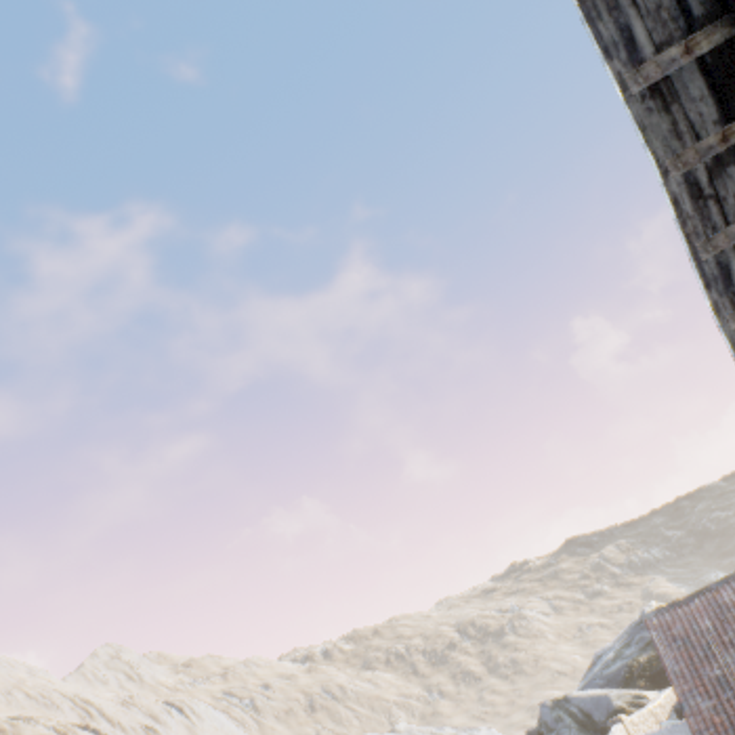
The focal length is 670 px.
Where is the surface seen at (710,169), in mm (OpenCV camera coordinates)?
(1811, -1050, 3289)

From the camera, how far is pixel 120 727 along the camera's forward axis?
86.1m

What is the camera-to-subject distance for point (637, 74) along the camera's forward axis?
10.1 feet

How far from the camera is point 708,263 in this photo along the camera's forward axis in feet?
11.5

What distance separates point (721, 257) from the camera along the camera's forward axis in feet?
11.5

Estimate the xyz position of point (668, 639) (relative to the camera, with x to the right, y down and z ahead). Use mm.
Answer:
(8416, 7420, 18280)

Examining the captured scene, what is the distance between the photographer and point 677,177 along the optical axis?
3.32m

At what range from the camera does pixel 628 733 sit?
89.4 feet

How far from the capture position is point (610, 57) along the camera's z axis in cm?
309

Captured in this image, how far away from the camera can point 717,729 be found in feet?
51.1

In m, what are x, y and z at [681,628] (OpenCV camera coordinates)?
(8.82, 7.18, 18.35)

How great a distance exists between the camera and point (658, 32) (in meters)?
3.02
